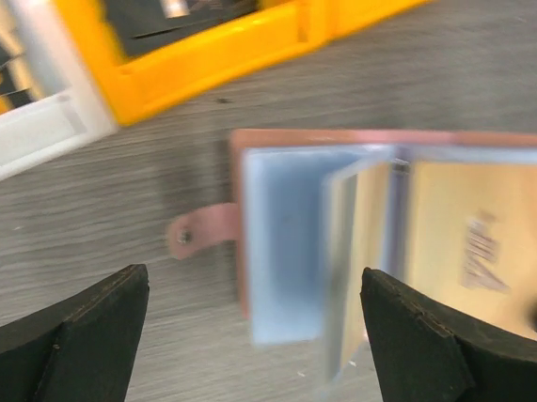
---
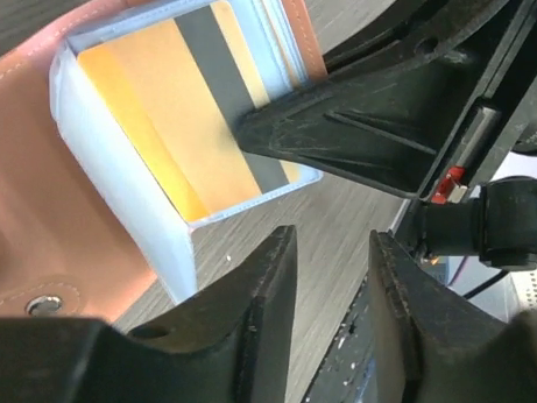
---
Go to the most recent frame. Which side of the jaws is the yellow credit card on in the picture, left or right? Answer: left
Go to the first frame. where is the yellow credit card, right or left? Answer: right
